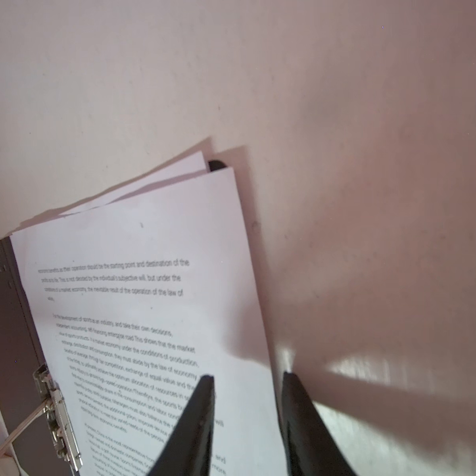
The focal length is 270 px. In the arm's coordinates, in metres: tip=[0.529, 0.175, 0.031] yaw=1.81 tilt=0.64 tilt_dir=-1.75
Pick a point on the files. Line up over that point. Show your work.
Files: pixel (142, 313)
Spot straight below the gripper: (260, 368)
Gap right in the image ~ -0.070 m
Gap up in the image ~ 0.003 m
Image right, in the arm's axes = (cos(yaw), sin(yaw)) = (cos(1.81), sin(1.81)) = (-0.237, 0.972)
Image up, in the arm's axes = (-sin(yaw), cos(yaw)) = (-0.972, -0.237)
Move = gap right * image right + gap up * image up = -0.070 * (-0.237, 0.972) + 0.003 * (-0.972, -0.237) = (0.014, -0.069) m
Target = tip + move = (0.529, 0.175) + (0.014, -0.069) = (0.543, 0.106) m
Length of the move = sqrt(0.014**2 + (-0.069)**2) = 0.070 m
Lined up before moving (within 0.02 m)? 0.070 >= 0.02, so no
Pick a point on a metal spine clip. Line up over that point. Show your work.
Metal spine clip: pixel (60, 415)
Spot straight below the gripper: (260, 368)
Gap right in the image ~ -0.198 m
Gap up in the image ~ -0.124 m
Image right, in the arm's axes = (cos(yaw), sin(yaw)) = (cos(1.81), sin(1.81)) = (-0.237, 0.972)
Image up, in the arm's axes = (-sin(yaw), cos(yaw)) = (-0.972, -0.237)
Move = gap right * image right + gap up * image up = -0.198 * (-0.237, 0.972) + (-0.124) * (-0.972, -0.237) = (0.167, -0.163) m
Target = tip + move = (0.529, 0.175) + (0.167, -0.163) = (0.696, 0.012) m
Length of the move = sqrt(0.167**2 + (-0.163)**2) = 0.233 m
Lined up before moving (within 0.02 m)? 0.233 >= 0.02, so no
